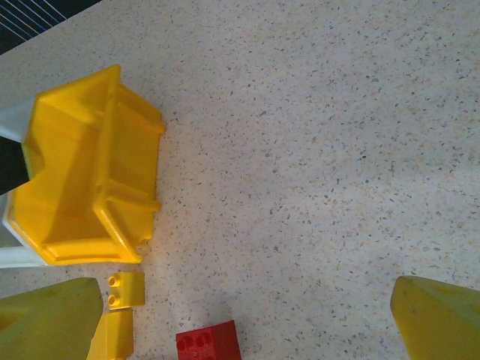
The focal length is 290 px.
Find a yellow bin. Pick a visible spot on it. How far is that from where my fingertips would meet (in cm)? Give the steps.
Where the fingertips would meet: at (245, 292), depth ≈ 9.3 cm
Yellow bin: at (103, 208), depth ≈ 23.6 cm
Ahead = object depth - fingertip depth = 23.6 - 9.3 = 14.3 cm
Right of the fingertips ≈ -11.2 cm
Down from the fingertips ≈ -1.4 cm
Total distance = sqrt(ahead^2 + right^2 + down^2) = sqrt(14.3^2 + (-11.2)^2 + (-1.4)^2) = 18.2 cm
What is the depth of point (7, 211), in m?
0.265
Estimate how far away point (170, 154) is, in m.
0.320
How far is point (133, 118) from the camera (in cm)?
29.1
